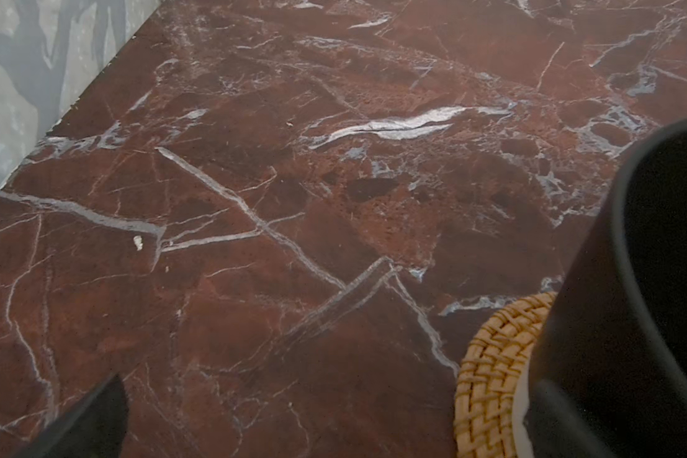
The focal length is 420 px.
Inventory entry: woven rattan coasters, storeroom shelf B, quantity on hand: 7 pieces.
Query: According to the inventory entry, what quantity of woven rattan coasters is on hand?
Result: 7 pieces
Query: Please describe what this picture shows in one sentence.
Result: The picture shows a reddish-brown, marble-like surface with pale veins, a dark container on a woven mat at the lower right, and dark gripper tips at the lower edge.
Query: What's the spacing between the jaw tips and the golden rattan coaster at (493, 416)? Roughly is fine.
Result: 83 millimetres.
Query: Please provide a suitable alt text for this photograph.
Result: A dark container rests on a woven mat atop a veined stone surface.
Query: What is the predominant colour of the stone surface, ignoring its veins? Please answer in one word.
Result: Brown
